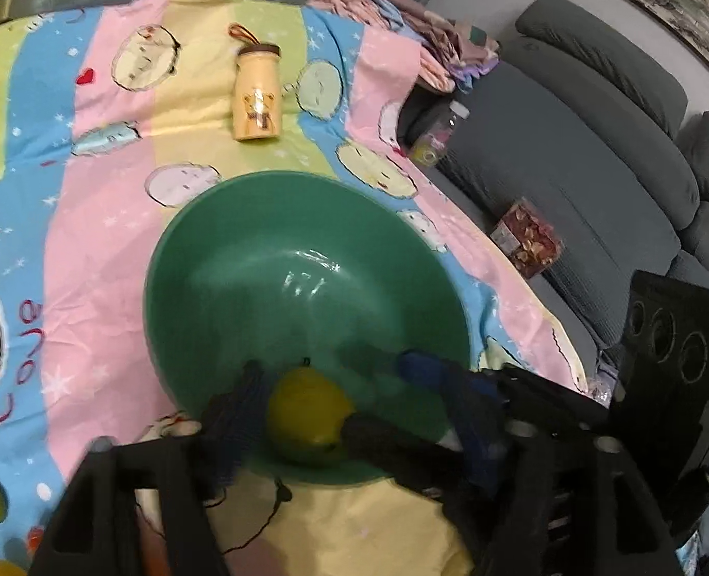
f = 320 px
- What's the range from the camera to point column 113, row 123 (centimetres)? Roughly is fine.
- 29 cm
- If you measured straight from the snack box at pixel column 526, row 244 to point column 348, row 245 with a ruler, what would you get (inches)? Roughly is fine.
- 15 in
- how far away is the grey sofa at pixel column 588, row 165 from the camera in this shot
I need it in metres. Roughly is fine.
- 0.51 m
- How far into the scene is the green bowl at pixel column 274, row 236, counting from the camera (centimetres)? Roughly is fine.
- 25 cm
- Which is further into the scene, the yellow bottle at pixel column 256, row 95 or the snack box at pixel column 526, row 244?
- The snack box
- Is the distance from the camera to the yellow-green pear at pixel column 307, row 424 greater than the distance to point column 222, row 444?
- Yes
